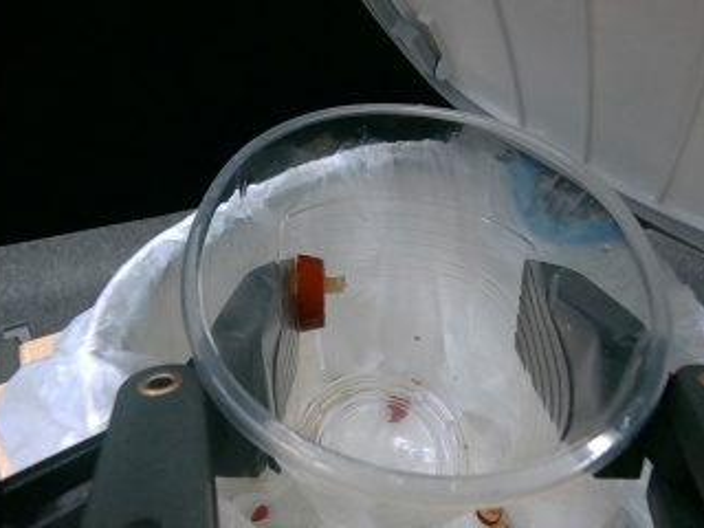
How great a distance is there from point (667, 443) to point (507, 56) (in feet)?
0.497

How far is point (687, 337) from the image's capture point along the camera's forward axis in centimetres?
16.9

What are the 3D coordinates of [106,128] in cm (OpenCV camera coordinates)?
(-47.0, -26.0, 92.6)

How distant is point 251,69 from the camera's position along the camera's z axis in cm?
91.5

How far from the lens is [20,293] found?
1190 millimetres

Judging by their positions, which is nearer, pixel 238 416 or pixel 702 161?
pixel 238 416

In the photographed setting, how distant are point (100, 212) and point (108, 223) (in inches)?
1.38

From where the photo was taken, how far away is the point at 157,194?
3.511 feet

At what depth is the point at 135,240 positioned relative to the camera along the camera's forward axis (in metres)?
1.309

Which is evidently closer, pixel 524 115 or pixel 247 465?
pixel 247 465

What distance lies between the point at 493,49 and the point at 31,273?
136.2 centimetres

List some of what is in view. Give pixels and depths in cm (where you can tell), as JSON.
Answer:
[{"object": "bag", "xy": [100, 353], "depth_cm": 14.7}, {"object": "raised lid", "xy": [647, 100], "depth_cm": 13.9}, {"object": "clear plastic cup", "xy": [430, 254]}]

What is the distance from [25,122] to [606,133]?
1003mm

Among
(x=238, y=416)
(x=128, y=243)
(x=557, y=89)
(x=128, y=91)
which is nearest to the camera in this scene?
(x=238, y=416)

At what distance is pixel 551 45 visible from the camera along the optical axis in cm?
15.4

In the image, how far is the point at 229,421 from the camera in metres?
0.070

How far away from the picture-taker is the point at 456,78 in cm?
21.7

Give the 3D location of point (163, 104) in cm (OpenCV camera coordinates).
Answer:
(-35.9, -30.5, 91.9)
